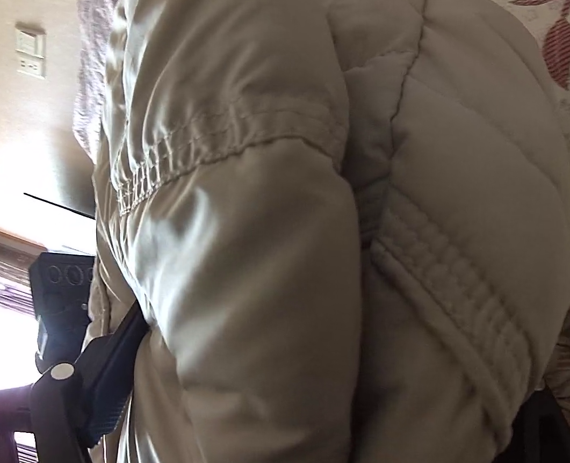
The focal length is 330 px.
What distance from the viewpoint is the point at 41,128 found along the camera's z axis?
0.817 m

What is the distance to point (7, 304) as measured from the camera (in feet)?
9.892

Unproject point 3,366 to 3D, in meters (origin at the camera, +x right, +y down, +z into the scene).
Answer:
(-3.275, 1.676, 2.611)

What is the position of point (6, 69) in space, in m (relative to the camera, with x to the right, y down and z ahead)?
(-0.715, -0.419, 0.551)

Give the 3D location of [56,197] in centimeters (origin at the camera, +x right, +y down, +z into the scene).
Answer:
(-114.2, -16.0, 136.6)

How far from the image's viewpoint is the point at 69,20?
1.491 feet

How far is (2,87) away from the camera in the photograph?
24.12 inches

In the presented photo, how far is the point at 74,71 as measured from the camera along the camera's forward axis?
60.0 centimetres

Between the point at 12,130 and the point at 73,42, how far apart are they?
23.29 inches

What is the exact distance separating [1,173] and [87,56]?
1.252m

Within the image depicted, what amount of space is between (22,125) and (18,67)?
0.322 m

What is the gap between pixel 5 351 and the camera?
2.750m

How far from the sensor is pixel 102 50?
0.401 metres

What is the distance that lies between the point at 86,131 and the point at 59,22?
316mm

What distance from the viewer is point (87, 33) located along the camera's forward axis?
0.391 metres

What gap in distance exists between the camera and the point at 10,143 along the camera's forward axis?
0.893 metres
